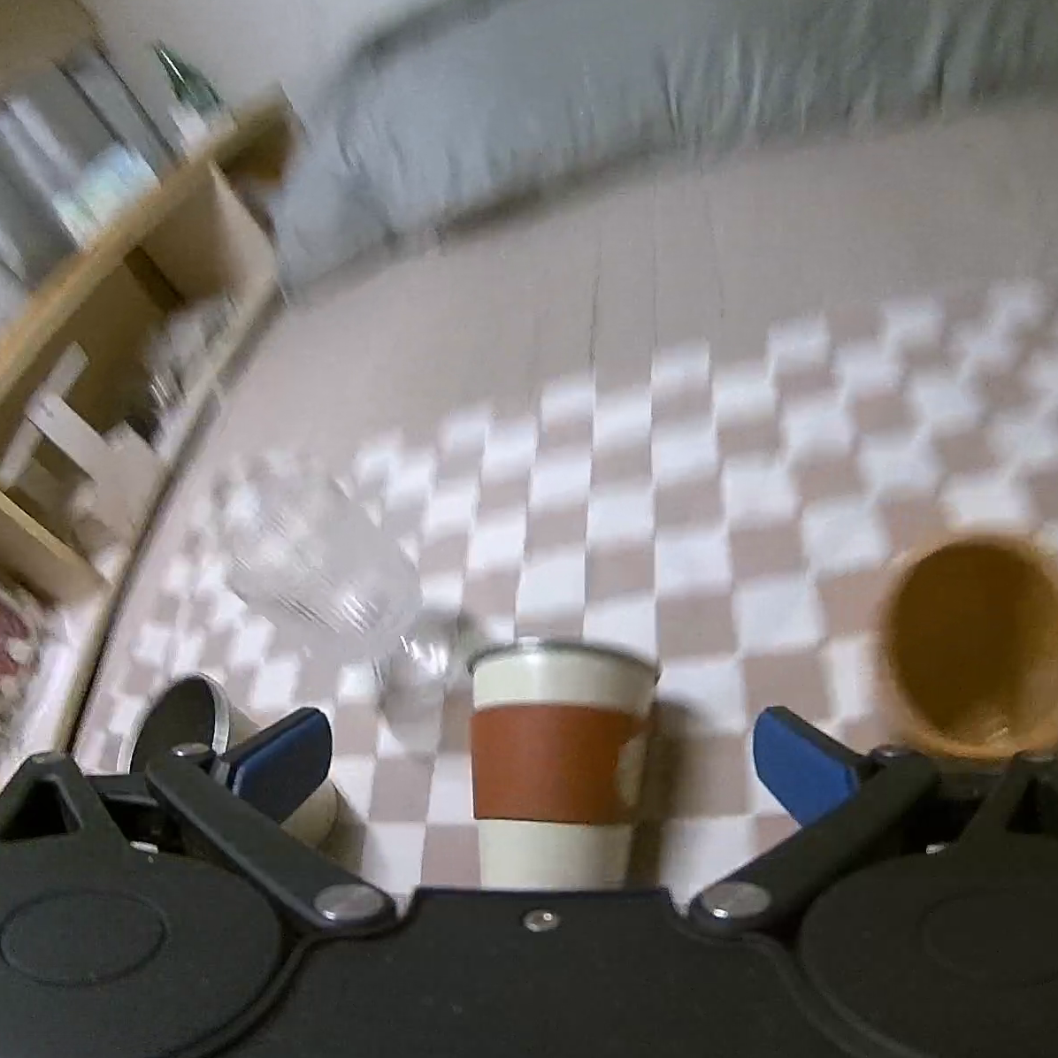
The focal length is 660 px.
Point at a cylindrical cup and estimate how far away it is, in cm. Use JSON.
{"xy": [560, 719], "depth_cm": 23.1}
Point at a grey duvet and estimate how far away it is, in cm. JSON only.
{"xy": [594, 57], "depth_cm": 72.3}
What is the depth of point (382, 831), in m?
0.320
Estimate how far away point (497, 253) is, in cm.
80.7
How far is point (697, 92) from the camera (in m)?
0.713
